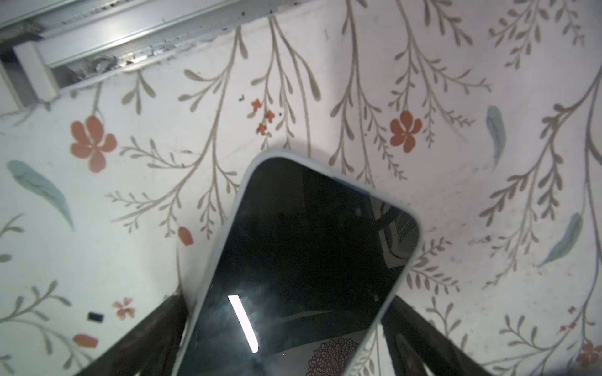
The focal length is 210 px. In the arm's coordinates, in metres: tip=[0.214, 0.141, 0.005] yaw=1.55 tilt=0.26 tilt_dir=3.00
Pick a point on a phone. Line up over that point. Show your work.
Phone: pixel (303, 260)
Going straight down, the gripper lands at: (281, 308)
Error right in the picture ≈ 0.008 m
Error up in the picture ≈ 0.025 m
Picture right, in the arm's axes = (cos(yaw), sin(yaw)) = (cos(1.55), sin(1.55)) = (0.021, 1.000)
Picture up, in the arm's axes = (-sin(yaw), cos(yaw)) = (-1.000, 0.021)
Move = error right · picture right + error up · picture up = 0.008 · (0.021, 1.000) + 0.025 · (-1.000, 0.021) = (-0.025, 0.009) m
New position = tip + move = (0.214, 0.141) + (-0.025, 0.009) = (0.189, 0.150) m
Length of the move = √((-0.025)² + 0.009²) = 0.027 m
Lined up before the move (within 0.02 m)? 0.027 ≥ 0.02, so no
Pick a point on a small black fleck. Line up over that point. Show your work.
Small black fleck: pixel (95, 316)
Going straight down, the gripper lands at: (281, 308)
Error right in the picture ≈ -0.084 m
Error up in the picture ≈ -0.006 m
Picture right, in the arm's axes = (cos(yaw), sin(yaw)) = (cos(1.55), sin(1.55)) = (0.021, 1.000)
Picture up, in the arm's axes = (-sin(yaw), cos(yaw)) = (-1.000, 0.021)
Move = error right · picture right + error up · picture up = -0.084 · (0.021, 1.000) + (-0.006) · (-1.000, 0.021) = (0.004, -0.084) m
New position = tip + move = (0.214, 0.141) + (0.004, -0.084) = (0.218, 0.057) m
Length of the move = √(0.004² + (-0.084)²) = 0.084 m
Lined up before the move (within 0.02 m)? 0.084 ≥ 0.02, so no
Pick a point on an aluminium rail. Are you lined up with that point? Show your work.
Aluminium rail: pixel (130, 29)
Going straight down, the gripper lands at: (281, 308)
Error right in the picture ≈ -0.063 m
Error up in the picture ≈ 0.112 m
Picture right, in the arm's axes = (cos(yaw), sin(yaw)) = (cos(1.55), sin(1.55)) = (0.021, 1.000)
Picture up, in the arm's axes = (-sin(yaw), cos(yaw)) = (-1.000, 0.021)
Move = error right · picture right + error up · picture up = -0.063 · (0.021, 1.000) + 0.112 · (-1.000, 0.021) = (-0.113, -0.061) m
New position = tip + move = (0.214, 0.141) + (-0.113, -0.061) = (0.101, 0.080) m
Length of the move = √((-0.113)² + (-0.061)²) = 0.128 m
Lined up (within 0.02 m)? 0.128 ≥ 0.02, so no
